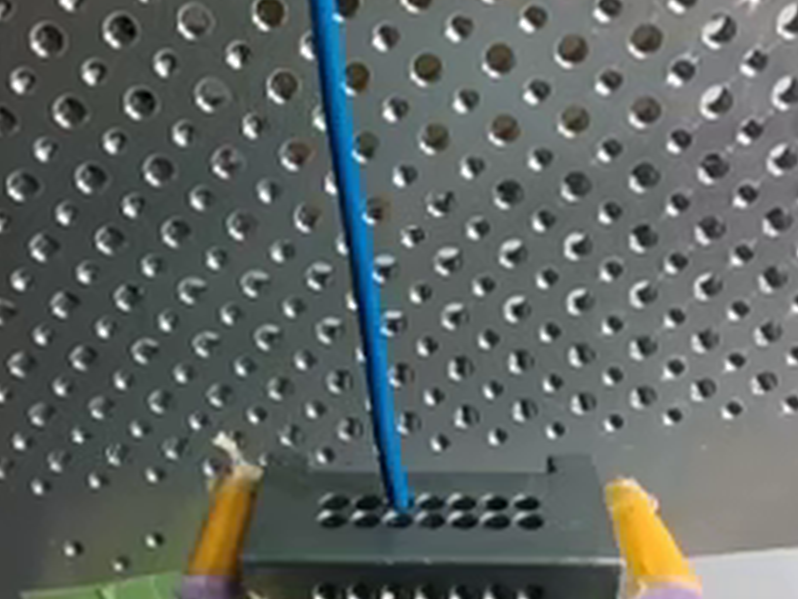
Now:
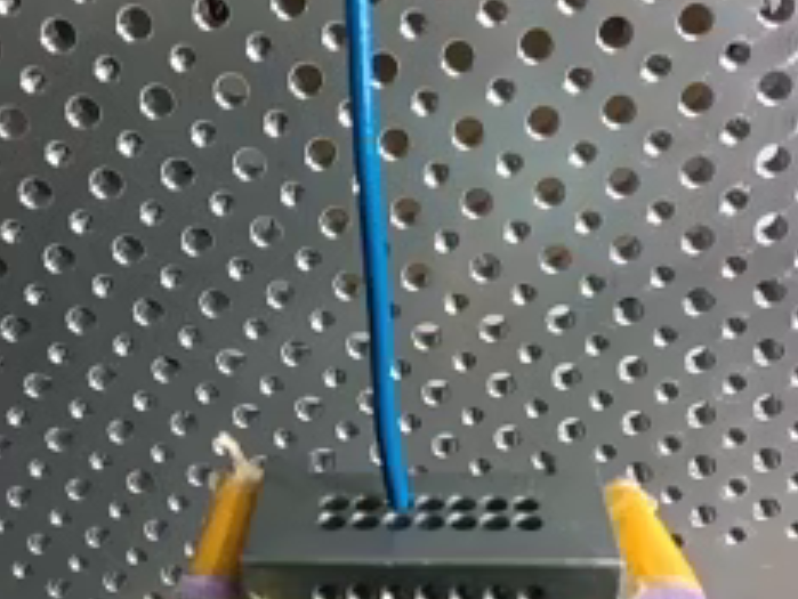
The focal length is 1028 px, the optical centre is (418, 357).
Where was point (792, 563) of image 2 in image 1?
[730, 443]
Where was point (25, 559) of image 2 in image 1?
out of view
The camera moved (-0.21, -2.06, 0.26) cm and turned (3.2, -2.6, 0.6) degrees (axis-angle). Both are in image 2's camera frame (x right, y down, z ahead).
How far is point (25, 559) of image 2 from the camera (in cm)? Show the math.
Same point in image 1: out of view, so can't triangulate
Estimated depth ~ 35.2 cm
